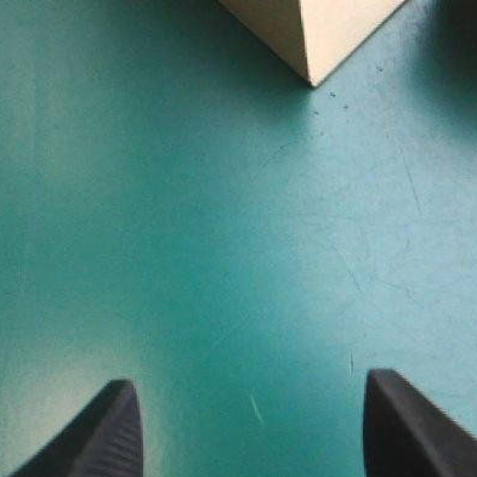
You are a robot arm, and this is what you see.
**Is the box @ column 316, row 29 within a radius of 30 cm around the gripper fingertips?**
Yes

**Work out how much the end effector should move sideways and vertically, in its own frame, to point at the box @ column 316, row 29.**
Right: 3.6 cm, then up: 7.4 cm

